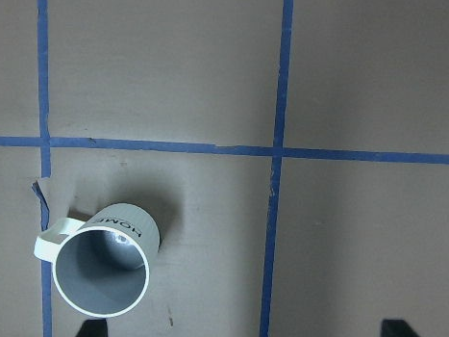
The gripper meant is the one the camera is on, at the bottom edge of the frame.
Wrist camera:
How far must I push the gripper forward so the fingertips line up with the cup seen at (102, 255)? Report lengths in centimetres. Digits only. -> 31.0
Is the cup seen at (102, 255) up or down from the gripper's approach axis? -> down
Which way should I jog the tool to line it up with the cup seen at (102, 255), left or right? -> left
